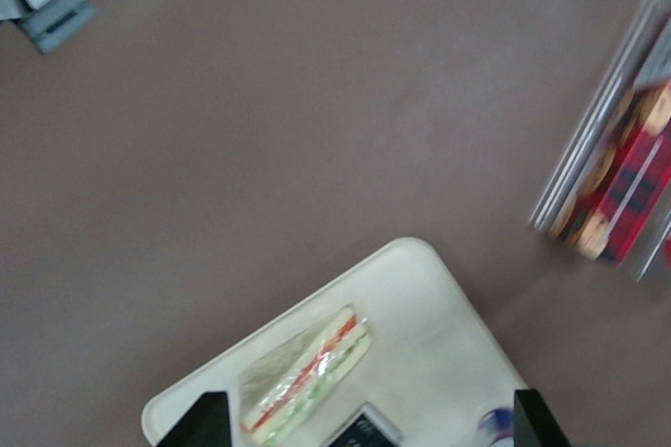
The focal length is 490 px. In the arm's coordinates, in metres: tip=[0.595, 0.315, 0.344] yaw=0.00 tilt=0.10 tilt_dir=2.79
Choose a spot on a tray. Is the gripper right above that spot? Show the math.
Tray: pixel (433, 371)
Going straight down, the gripper lands at: (430, 246)
Gap right in the image ≈ 0.002 m
Gap up in the image ≈ -0.133 m
Image right, in the arm's axes = (cos(yaw), sin(yaw)) = (cos(0.00), sin(0.00)) = (1.000, 0.000)
Image up, in the arm's axes = (-sin(yaw), cos(yaw)) = (0.000, 1.000)
Move = gap right × image right + gap up × image up = 0.002 × (1.000, 0.000) + (-0.133) × (0.000, 1.000) = (0.002, -0.133) m
New position = tip + move = (0.595, 0.315) + (0.002, -0.133) = (0.597, 0.182) m
Distance to move = √(0.002² + (-0.133)²) = 0.133 m
Lined up (within 0.02 m)? 0.133 ≥ 0.02, so no
